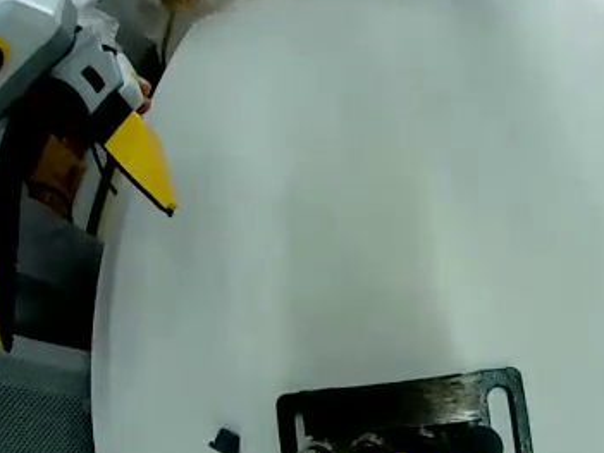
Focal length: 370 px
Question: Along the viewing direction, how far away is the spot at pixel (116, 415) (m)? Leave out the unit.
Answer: 0.236

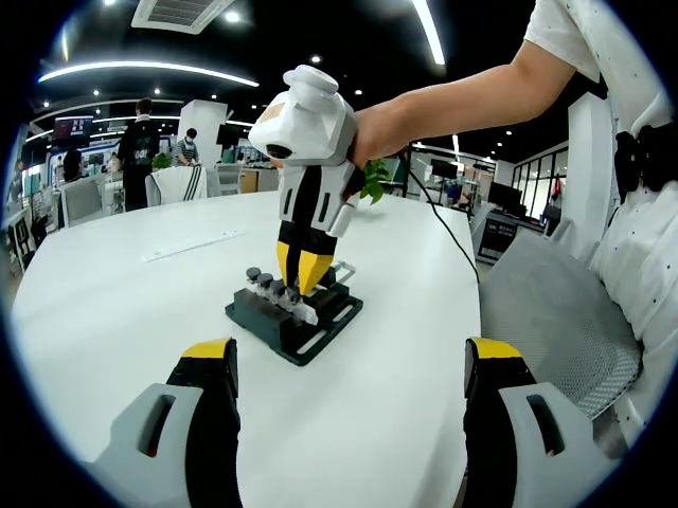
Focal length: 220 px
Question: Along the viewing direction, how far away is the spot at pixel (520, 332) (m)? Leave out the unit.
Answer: 0.224

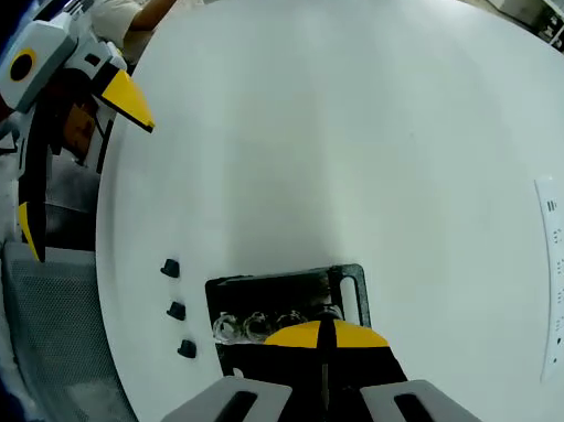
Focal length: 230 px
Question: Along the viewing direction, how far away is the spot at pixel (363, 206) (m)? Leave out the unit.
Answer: 0.195

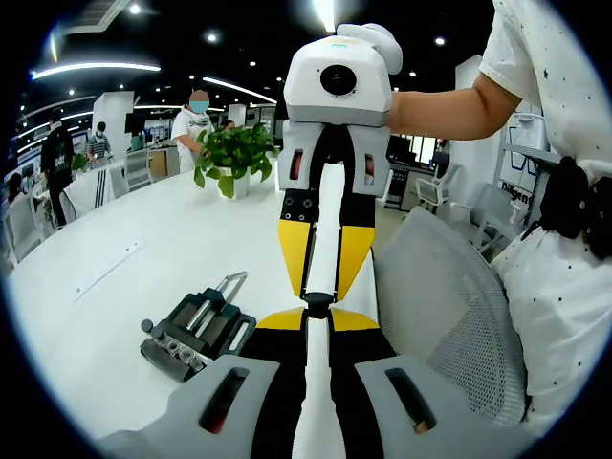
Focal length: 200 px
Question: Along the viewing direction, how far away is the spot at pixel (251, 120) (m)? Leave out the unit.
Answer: 5.234

